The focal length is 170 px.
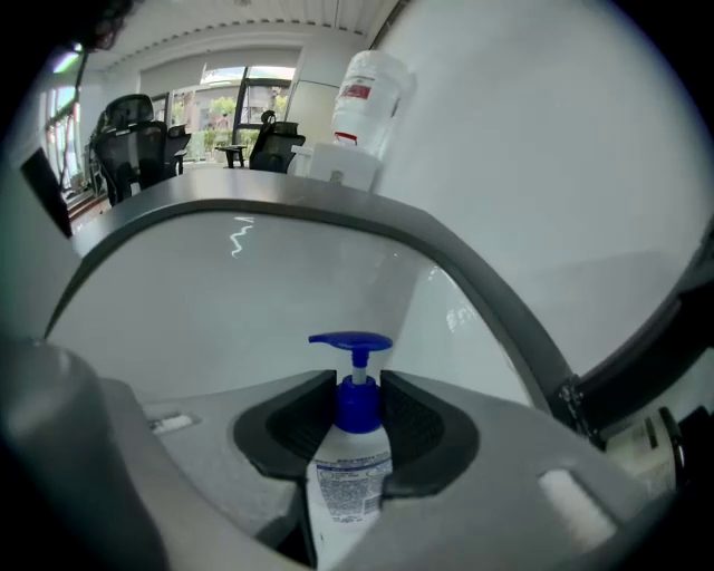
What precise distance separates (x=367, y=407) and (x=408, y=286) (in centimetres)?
13.7

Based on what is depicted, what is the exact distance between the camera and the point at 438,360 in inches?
5.72

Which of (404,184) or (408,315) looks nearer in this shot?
(408,315)

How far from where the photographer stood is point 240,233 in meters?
0.131

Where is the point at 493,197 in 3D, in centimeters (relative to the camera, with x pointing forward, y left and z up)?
(20.6, -21.3, 14.1)

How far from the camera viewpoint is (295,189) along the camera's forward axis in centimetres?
19.4

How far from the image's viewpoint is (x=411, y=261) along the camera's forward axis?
18.9cm

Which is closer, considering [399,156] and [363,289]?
[363,289]

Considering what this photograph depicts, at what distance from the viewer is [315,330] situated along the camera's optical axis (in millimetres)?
173

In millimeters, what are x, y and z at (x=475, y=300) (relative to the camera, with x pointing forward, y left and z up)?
(135, -106, -13)

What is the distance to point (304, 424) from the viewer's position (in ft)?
0.222

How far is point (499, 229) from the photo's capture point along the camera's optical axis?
20.1 centimetres

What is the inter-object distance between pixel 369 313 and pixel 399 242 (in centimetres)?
8.9

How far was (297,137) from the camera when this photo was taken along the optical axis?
1387mm

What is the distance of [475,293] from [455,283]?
23mm

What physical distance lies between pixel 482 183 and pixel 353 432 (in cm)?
37.2

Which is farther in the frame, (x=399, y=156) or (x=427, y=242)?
(x=399, y=156)
